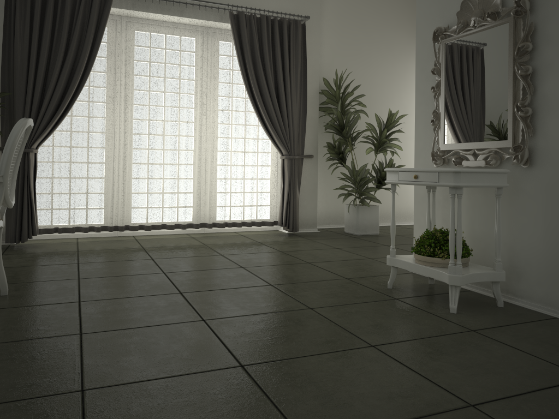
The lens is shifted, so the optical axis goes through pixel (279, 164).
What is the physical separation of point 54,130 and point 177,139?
1237 millimetres

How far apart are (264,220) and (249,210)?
0.27m

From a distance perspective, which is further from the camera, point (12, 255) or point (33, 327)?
point (12, 255)

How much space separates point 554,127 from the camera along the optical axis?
2.69 m

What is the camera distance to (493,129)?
300 centimetres

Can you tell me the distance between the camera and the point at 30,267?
373cm

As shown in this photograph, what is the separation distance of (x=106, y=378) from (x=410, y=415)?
1083mm

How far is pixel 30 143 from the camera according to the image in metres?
4.59

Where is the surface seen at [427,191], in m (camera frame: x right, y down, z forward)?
(1.03, 0.19, 3.37)

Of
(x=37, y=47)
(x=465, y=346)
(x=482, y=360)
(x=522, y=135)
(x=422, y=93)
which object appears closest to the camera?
(x=482, y=360)

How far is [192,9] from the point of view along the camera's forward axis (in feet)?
17.9

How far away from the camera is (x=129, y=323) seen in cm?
241

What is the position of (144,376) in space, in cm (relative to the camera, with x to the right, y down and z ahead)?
(-51, 80, 181)

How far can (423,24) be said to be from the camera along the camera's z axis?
3713mm

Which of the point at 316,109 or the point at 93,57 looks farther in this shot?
the point at 316,109

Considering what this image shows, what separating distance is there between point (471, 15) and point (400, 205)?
4.18 metres

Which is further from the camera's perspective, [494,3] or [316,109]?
[316,109]

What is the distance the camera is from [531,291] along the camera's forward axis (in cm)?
280

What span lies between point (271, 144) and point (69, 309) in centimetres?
353

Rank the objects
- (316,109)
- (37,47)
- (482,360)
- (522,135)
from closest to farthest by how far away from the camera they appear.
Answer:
(482,360)
(522,135)
(37,47)
(316,109)

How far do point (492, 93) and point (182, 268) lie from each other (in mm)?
2556

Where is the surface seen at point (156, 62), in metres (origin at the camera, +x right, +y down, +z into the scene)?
(-1.34, -1.11, 5.29)

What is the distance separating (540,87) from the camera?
2.77m
